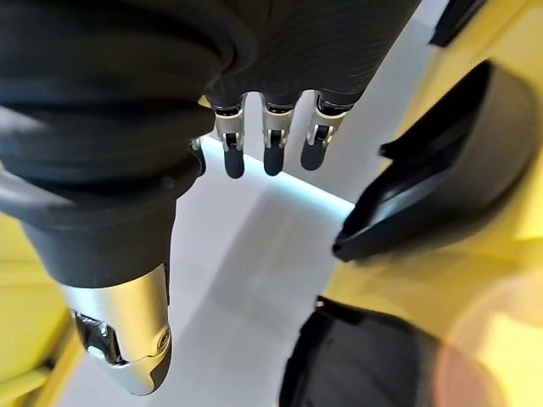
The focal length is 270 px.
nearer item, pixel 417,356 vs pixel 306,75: pixel 306,75
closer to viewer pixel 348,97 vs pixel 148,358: pixel 148,358
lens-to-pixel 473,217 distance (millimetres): 186
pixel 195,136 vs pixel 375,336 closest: pixel 195,136
